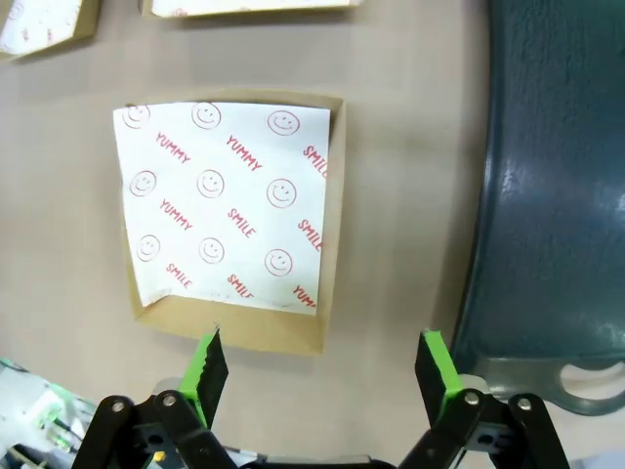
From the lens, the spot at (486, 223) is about 0.19 meters away.
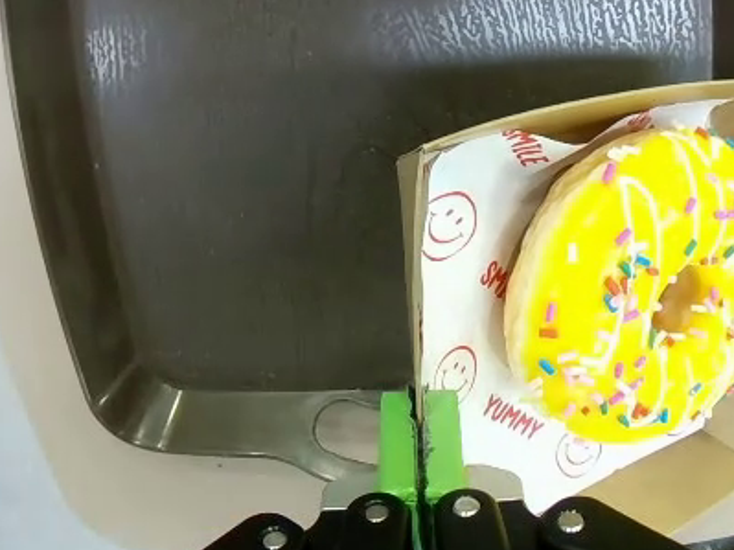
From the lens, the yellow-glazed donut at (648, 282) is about 0.15 meters away.
